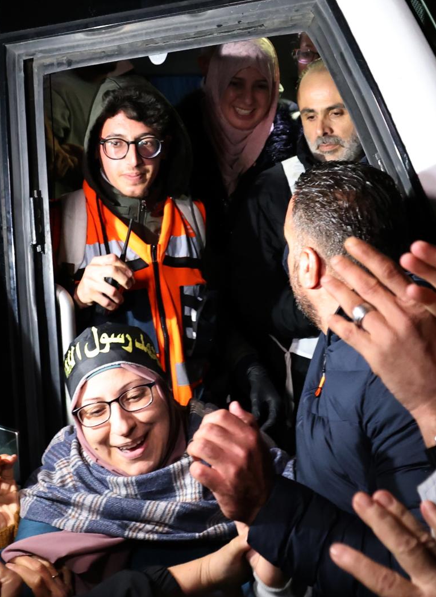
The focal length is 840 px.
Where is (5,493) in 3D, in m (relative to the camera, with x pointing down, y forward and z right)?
(0.24, 1.04, -0.27)

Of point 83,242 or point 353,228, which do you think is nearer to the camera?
point 353,228

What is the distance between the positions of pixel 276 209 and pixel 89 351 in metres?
0.29

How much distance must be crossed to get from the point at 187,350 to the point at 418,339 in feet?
1.30

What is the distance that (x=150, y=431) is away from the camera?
100 cm

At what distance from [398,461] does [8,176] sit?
2.09ft

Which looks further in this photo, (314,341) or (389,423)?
(314,341)

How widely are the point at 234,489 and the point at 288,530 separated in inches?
2.4

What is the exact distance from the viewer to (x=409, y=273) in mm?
843

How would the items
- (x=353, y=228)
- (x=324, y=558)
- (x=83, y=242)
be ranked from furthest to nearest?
(x=83, y=242) > (x=353, y=228) > (x=324, y=558)

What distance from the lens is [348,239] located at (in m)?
0.77

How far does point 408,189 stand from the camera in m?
0.97

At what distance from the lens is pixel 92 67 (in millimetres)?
1069

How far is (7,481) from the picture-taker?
105 centimetres

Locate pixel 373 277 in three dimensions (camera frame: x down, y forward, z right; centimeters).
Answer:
(-2, 74, 14)

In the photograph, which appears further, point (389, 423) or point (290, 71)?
point (290, 71)

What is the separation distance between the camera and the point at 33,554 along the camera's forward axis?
955 millimetres

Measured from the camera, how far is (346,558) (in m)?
0.66

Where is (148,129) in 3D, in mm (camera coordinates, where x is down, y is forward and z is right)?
(-212, 1051, -87)

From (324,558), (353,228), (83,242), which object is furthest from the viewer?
(83,242)

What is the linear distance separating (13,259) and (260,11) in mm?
443

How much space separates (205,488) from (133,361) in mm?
175

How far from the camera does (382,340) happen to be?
0.73 meters
